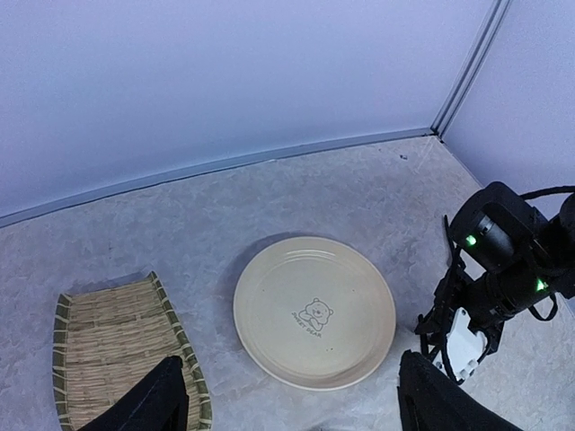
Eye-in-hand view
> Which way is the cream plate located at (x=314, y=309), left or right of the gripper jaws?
Right, as far as I can tell.
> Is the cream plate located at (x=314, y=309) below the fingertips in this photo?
No.
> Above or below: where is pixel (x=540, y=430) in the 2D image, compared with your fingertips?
In the 2D image, pixel (x=540, y=430) is below the fingertips.
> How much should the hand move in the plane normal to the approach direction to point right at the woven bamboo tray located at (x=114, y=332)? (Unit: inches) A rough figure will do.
To line the gripper up with the woven bamboo tray located at (x=114, y=332) in its own frame, it should move 8 in to the left and 7 in down.
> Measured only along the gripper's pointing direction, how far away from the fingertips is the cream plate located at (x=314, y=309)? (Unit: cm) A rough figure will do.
The cream plate located at (x=314, y=309) is 23 cm ahead.
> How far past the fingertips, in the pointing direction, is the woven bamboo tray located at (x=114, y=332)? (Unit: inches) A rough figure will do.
Around 6 in forward.
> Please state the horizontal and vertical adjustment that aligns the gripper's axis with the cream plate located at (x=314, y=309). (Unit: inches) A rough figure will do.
The in-plane displacement from the gripper axis to the cream plate located at (x=314, y=309) amounts to 1 in to the right and 7 in down.
